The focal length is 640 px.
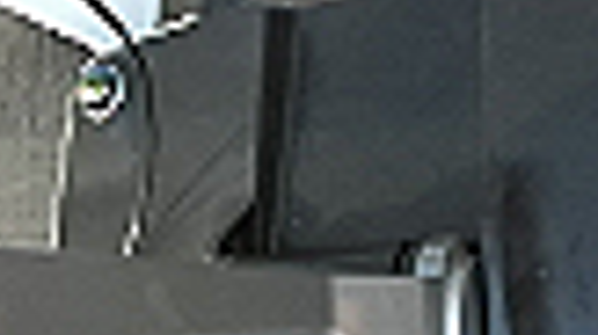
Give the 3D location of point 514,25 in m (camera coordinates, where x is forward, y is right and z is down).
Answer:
(0.430, 0.145, -0.095)

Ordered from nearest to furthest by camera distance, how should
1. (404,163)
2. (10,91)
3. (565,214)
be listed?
(565,214), (404,163), (10,91)

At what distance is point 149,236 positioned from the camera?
526mm

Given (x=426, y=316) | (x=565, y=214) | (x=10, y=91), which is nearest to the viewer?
(x=426, y=316)

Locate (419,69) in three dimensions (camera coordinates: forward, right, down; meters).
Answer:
(0.493, 0.093, -0.075)

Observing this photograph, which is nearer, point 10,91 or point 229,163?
point 229,163

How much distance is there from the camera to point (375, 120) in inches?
19.42

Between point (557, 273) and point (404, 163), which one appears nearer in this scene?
point (557, 273)

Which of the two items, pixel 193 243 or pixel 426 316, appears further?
pixel 193 243

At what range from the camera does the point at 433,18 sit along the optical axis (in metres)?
0.507

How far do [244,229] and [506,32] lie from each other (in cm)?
23.3

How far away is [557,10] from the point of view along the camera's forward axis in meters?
0.418

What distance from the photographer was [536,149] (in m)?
0.393

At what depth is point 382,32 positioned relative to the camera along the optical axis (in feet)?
1.724

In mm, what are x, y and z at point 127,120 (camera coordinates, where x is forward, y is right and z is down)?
(581, -150, -41)

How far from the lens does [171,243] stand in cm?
51.0

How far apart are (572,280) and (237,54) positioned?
1.059ft

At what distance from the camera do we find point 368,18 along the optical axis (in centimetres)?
54.0

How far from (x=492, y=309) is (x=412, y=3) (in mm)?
283

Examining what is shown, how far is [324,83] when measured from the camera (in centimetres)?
53.3

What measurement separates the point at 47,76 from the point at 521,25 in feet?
2.806

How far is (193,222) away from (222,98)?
0.106 meters

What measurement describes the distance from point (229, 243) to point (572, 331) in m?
0.249
